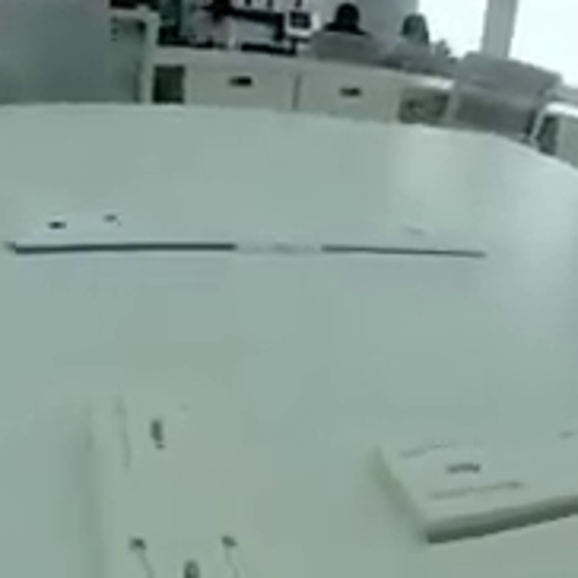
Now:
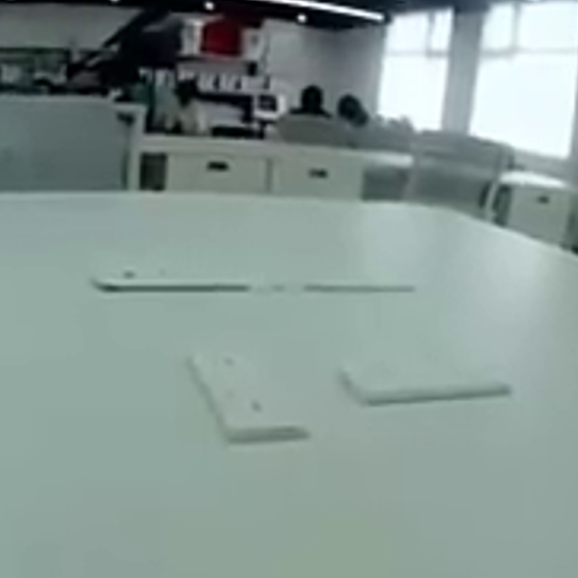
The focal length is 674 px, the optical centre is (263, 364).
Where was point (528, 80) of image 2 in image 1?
[574, 11]
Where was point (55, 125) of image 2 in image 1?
[54, 32]
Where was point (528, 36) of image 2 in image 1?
out of view
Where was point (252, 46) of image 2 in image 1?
out of view
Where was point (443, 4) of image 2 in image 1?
out of view
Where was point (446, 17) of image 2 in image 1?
out of view
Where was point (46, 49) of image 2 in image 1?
out of view
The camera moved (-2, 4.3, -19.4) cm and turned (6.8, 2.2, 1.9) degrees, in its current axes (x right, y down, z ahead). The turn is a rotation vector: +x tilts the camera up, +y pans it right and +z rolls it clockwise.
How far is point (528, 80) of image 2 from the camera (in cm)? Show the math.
Same point in image 1: (574, 11)
Lens distortion: too large to triangulate
Depth by eye ≈ 529.2 cm
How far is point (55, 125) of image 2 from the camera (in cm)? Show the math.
Same point in image 1: (54, 32)
Lens distortion: too large to triangulate
Depth by eye ≈ 122.0 cm
